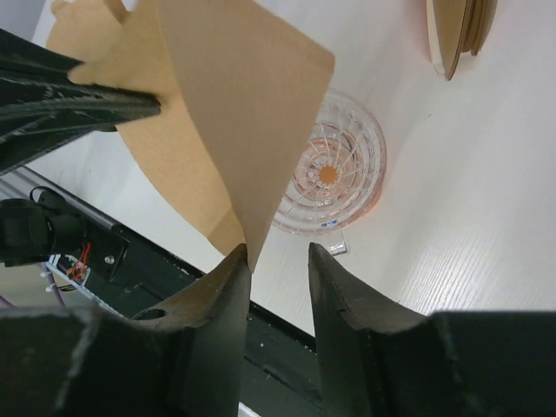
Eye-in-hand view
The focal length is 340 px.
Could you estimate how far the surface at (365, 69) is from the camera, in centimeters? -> About 43.1 centimeters from the camera.
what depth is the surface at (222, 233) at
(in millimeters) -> The depth is 178 millimeters.
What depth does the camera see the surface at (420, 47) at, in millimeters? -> That's 412 millimeters.
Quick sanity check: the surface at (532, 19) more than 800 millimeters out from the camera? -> no
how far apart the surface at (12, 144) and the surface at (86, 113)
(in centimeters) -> The distance is about 3.7 centimeters.
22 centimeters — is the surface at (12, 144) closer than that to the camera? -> yes
